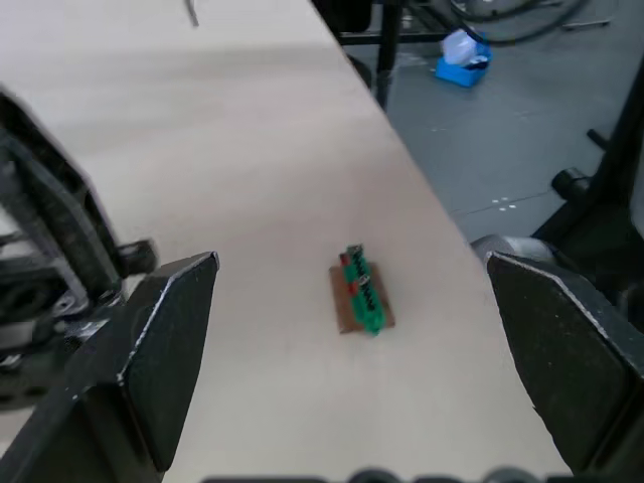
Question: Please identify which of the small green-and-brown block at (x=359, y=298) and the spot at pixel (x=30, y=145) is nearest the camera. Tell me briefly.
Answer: It's the spot at pixel (x=30, y=145).

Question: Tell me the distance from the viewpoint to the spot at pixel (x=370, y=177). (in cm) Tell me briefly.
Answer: 26.6 centimetres, roughly.

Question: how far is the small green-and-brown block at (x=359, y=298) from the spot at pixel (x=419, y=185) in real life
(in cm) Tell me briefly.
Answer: That's roughly 10.5 centimetres.

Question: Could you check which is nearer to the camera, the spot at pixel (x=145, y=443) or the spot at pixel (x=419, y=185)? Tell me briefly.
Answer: The spot at pixel (x=145, y=443) is the nearer one.

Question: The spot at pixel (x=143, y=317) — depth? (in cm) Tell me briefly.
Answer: About 6.6 centimetres from the camera.

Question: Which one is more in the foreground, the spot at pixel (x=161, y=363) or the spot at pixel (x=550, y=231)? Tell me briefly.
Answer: The spot at pixel (x=161, y=363), by the look of it.

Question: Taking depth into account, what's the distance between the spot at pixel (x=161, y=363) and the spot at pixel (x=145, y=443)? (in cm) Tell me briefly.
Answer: That's roughly 1.2 centimetres.

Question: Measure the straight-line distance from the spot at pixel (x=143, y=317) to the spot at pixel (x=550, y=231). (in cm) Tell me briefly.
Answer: It's about 64.8 centimetres.

